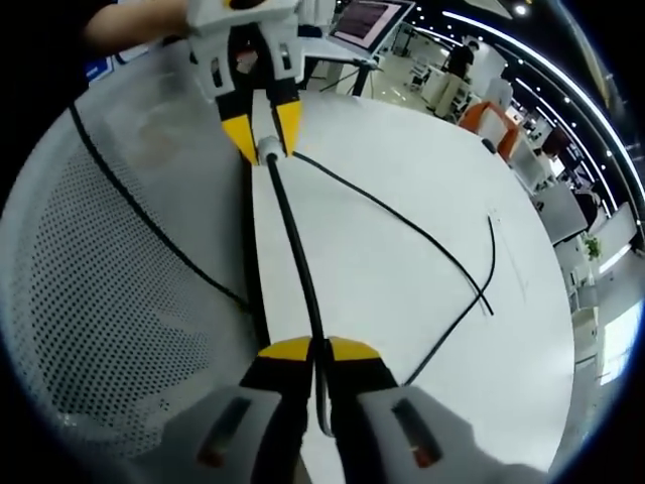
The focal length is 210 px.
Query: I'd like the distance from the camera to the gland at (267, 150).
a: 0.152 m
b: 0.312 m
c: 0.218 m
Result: a
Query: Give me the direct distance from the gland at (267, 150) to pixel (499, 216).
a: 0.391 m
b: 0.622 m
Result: b
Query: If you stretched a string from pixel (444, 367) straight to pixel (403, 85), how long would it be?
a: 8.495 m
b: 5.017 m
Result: b
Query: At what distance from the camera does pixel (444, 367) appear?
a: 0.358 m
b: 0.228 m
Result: b
